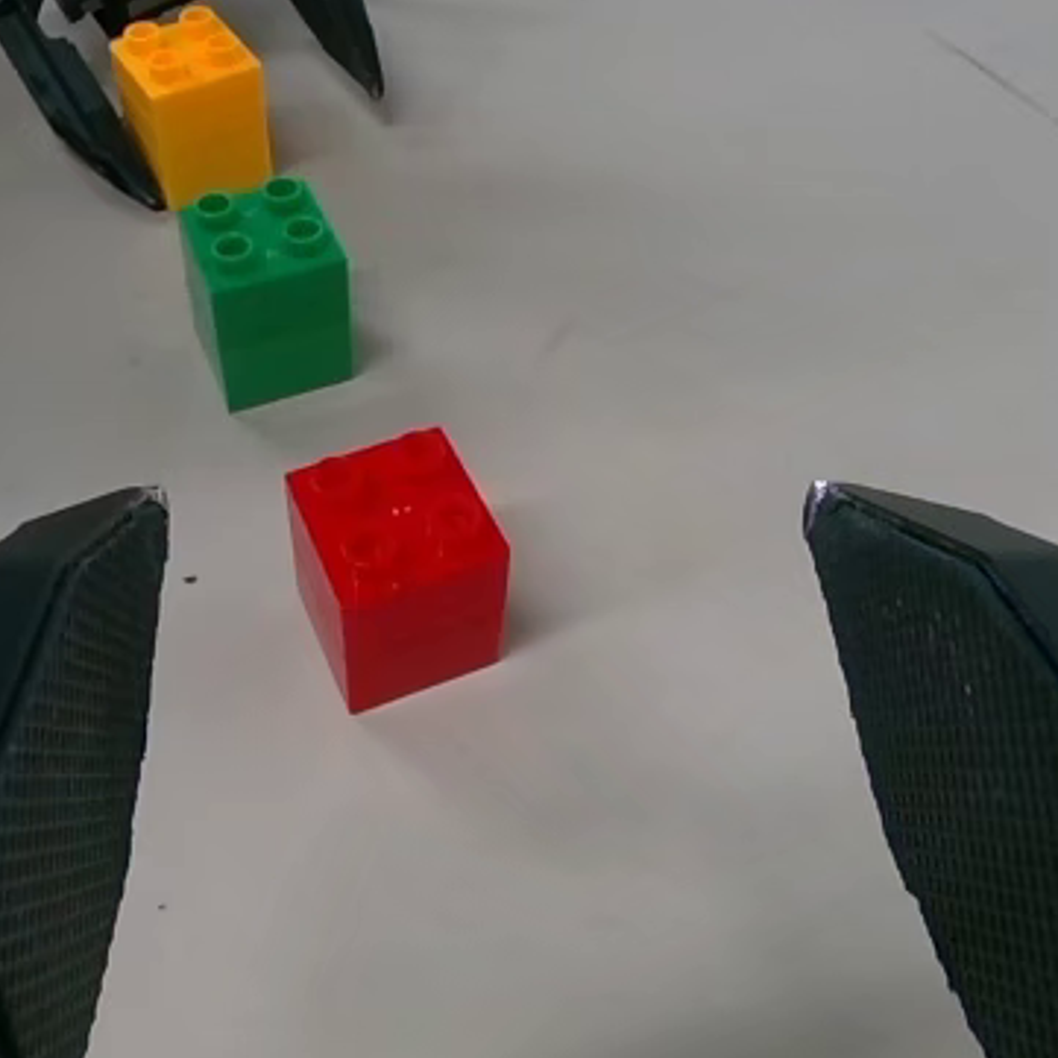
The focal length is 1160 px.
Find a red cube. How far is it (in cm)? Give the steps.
Pixel: (402, 552)
Opposite edges: (362, 452), (445, 681)
Apparent size = √((445 − 362)² + (681 − 452)²) = 244 px
Physical size ≈ 4.4 cm
Distance from the camera = focal length × physical size ÷ apparent size = 1160 × 4.4 ÷ 244 = 20.9 cm
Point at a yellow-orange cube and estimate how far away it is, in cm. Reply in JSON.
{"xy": [194, 98], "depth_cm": 28.7}
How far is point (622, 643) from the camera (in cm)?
21.7
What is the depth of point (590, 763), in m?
0.201
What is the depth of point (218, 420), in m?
0.263
